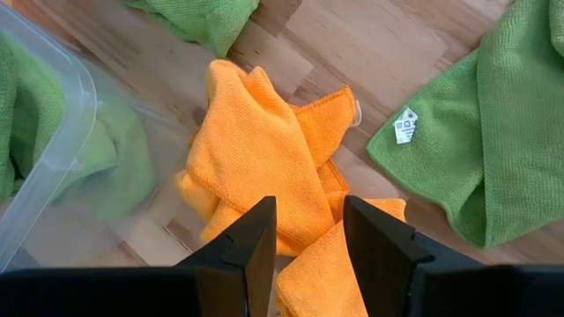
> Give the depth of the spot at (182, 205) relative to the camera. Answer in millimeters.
296 mm.
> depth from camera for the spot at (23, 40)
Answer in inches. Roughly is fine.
6 in.
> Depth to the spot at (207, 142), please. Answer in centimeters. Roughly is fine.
23 cm.
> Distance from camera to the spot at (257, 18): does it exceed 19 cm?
Yes.
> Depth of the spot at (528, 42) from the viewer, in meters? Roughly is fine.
0.22 m.
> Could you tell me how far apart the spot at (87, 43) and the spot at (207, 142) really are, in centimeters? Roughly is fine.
23 cm.
